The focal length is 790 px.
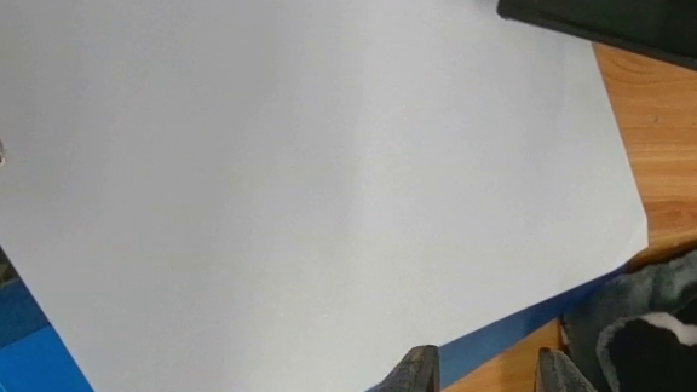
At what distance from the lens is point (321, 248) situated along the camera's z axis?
0.947ft

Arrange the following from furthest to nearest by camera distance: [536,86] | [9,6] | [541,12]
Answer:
1. [536,86]
2. [541,12]
3. [9,6]

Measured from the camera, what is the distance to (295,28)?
27.3cm

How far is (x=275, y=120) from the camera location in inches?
10.81

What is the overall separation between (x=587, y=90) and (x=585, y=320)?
3.92 inches

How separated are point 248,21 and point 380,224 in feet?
0.28

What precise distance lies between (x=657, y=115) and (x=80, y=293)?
251 mm

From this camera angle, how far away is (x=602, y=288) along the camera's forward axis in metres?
0.34

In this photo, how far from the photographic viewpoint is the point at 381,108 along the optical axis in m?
0.29

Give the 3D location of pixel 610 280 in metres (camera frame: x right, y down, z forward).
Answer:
(0.121, 0.038, 0.348)

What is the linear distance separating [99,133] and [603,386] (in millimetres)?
209

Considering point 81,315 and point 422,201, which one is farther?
point 422,201

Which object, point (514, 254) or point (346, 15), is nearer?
point (346, 15)

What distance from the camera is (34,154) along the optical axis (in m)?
0.25

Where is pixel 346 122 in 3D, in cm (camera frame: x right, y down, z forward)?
(0.1, -2.5, 28.5)

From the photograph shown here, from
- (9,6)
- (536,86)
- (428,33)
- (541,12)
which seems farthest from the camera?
(536,86)

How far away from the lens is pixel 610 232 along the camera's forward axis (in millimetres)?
344

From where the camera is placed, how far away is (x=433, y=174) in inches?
11.92

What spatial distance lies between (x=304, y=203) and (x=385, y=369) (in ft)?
0.25

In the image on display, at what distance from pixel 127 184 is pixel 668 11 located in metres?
0.18

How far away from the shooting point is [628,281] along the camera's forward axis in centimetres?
34.1

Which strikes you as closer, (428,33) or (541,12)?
(541,12)

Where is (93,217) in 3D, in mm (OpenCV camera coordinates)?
(-76, 7, 257)
